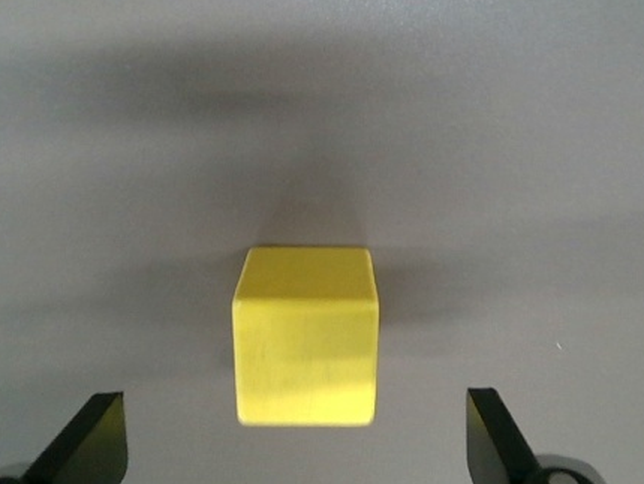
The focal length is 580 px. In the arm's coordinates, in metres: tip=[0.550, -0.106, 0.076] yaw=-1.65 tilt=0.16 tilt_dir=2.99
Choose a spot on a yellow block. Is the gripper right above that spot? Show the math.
Yellow block: pixel (306, 300)
Going straight down, the gripper lands at: (303, 333)
Error right in the image ~ 0.001 m
Error up in the image ~ 0.011 m
Image right, in the arm's axes = (cos(yaw), sin(yaw)) = (cos(-1.65), sin(-1.65)) = (-0.079, -0.997)
Image up, in the arm's axes = (-sin(yaw), cos(yaw)) = (0.997, -0.079)
Move = error right * image right + error up * image up = 0.001 * (-0.079, -0.997) + 0.011 * (0.997, -0.079) = (0.011, -0.002) m
Goal = tip + move = (0.550, -0.106) + (0.011, -0.002) = (0.561, -0.108) m
Distance to move = sqrt(0.011**2 + (-0.002)**2) = 0.011 m
Lined up (within 0.02 m)? 0.011 < 0.02, so yes
